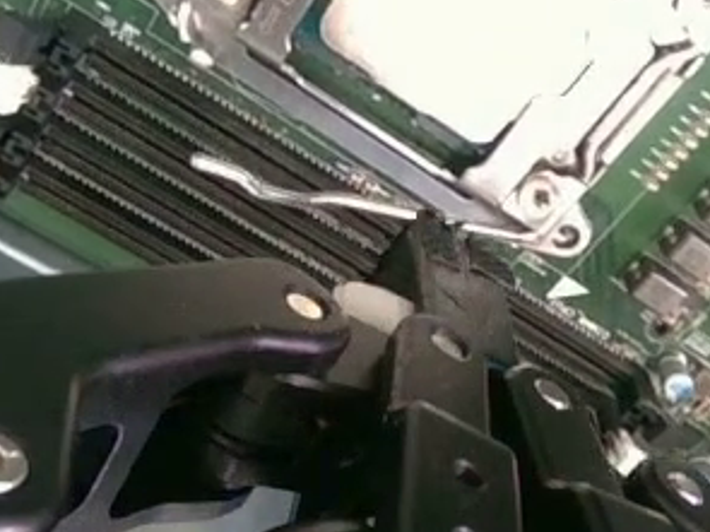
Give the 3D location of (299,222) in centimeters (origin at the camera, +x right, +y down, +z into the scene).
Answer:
(-1.1, -0.8, 19.4)

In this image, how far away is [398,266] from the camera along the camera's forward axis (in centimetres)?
15.0

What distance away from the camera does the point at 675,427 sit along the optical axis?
0.198m

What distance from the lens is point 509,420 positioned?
11.6 centimetres

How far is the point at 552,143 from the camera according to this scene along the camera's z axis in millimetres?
180

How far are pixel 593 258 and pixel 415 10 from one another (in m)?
0.065

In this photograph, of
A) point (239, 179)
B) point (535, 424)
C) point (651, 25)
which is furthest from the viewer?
point (239, 179)

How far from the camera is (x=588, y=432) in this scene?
0.118m

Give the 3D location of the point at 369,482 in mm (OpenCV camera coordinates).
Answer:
(1, 22, 94)

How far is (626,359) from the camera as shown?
209 mm

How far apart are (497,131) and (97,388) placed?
11.1 cm

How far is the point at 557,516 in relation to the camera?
0.100 metres

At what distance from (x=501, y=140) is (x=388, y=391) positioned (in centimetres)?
8.5

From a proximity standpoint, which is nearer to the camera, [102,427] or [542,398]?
[102,427]

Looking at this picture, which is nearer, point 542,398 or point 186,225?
point 542,398

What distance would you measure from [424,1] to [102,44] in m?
0.058

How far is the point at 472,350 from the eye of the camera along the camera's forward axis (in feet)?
0.397
